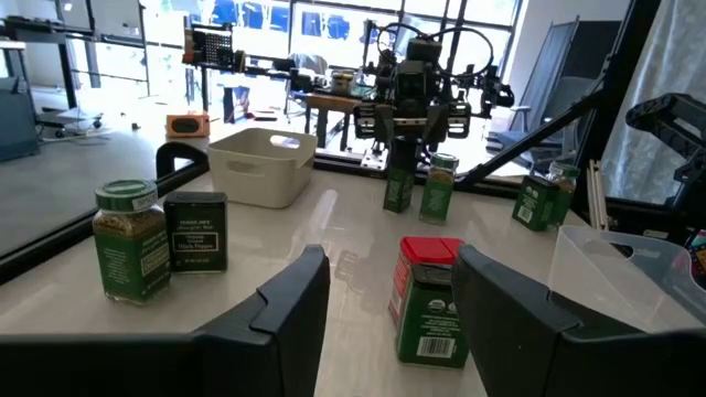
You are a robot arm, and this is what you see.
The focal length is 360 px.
Suppose the frame gets spun around a half turn. Would the green-lidded jar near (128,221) then be to the right or left of the red lid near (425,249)? Answer in JSON.
=> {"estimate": "right"}
Is the red lid the wrong answer to 'which is more to the right in this image, the red lid or the green-lidded jar?'
Answer in JSON.
=> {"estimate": "no"}
